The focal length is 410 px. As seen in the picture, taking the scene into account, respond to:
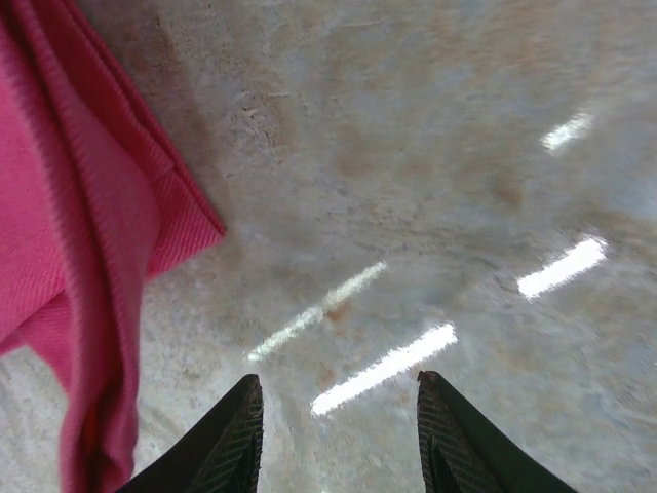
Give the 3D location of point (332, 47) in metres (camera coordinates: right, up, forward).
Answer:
(0.000, 0.044, 0.088)

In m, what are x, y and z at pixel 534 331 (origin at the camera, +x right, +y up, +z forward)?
(0.053, -0.022, 0.105)

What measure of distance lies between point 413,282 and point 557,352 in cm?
4.3

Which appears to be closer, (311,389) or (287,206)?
(287,206)

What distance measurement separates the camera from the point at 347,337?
0.120 metres

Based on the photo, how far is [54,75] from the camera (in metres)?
0.074

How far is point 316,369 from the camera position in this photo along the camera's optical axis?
12.9 centimetres

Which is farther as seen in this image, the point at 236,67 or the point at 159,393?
the point at 159,393

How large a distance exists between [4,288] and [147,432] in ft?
0.278

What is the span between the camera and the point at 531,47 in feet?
0.259

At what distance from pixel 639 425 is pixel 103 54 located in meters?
0.170

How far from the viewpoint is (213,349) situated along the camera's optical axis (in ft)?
0.446

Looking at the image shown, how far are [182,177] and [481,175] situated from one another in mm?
76

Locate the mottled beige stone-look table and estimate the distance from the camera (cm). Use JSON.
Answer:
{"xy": [461, 154], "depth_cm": 9.1}

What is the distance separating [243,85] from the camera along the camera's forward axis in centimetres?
9.6

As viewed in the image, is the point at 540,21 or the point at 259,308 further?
the point at 259,308

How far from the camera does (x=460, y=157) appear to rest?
3.59 inches

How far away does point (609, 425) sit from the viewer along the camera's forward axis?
11.2 centimetres
